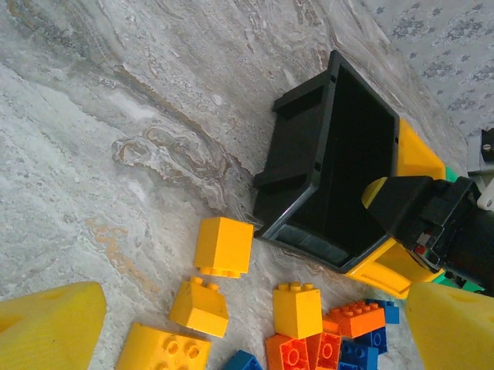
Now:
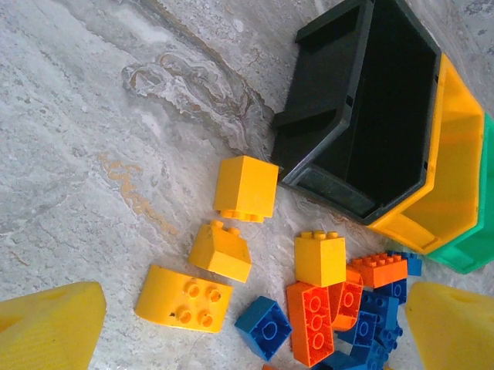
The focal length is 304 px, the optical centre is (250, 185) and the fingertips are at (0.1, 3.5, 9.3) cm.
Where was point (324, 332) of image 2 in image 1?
out of view
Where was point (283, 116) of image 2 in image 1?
[261, 177]
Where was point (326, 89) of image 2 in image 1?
[296, 154]
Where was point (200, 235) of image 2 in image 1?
[180, 292]
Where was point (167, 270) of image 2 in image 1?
[148, 328]
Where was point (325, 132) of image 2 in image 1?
[298, 193]
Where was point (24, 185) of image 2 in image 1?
[17, 251]
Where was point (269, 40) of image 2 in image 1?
[245, 110]
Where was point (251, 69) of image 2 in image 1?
[228, 136]
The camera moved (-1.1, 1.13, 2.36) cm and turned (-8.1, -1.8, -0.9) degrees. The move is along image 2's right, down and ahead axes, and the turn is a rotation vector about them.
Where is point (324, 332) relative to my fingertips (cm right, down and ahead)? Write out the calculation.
In image 1: out of view, so can't triangulate
Depth by eye ≈ 26.5 cm
Right of the camera ≈ 6.5 cm
Down from the camera ≈ 13.0 cm
From the fingertips = (right, down, depth) - fingertips = (6.5, 13.0, 26.5) - (0.1, 3.5, 9.3) = (6.4, 9.5, 17.2) cm
If I closed now, would that point be between the fingertips? no
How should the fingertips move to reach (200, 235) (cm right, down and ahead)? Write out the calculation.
In image 1: (180, 292)
Lens distortion: small
Without the rotation = (180, 292) rotated by (8.1, 1.8, 0.9) degrees = (191, 244)
Disparity in x = 191 - 200 = -9 px, too small to triangulate
Depth by eye ≈ 21.2 cm
Right of the camera = (x - centre x) × depth / focal length = (200 - 250) × 21.2 / 304 = -3.5 cm
Down from the camera = (y - centre y) × depth / focal length = (235 - 185) × 21.2 / 304 = 3.5 cm
From the fingertips = (right, down, depth) - fingertips = (-3.5, 3.5, 21.2) - (0.1, 3.5, 9.3) = (-3.6, 0.0, 11.9) cm
If I closed now, would that point be between the fingertips? no
